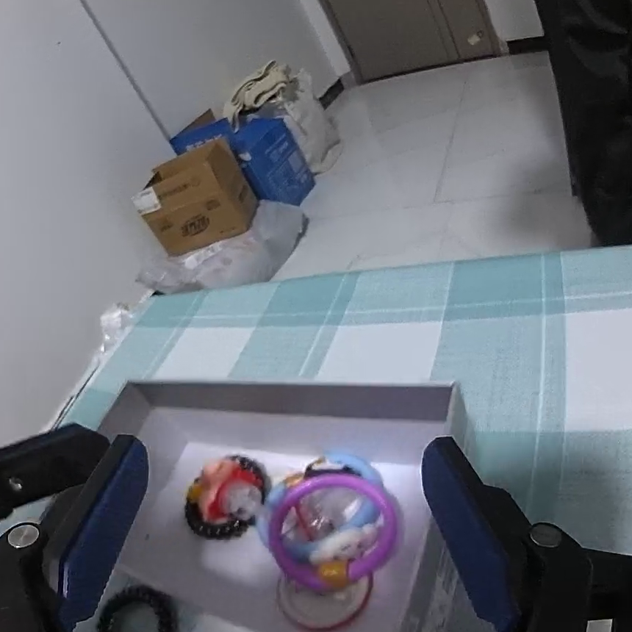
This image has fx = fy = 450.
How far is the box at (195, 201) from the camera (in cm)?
123.1
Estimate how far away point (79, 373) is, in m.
1.097
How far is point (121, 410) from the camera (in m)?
0.238
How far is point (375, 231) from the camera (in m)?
1.153
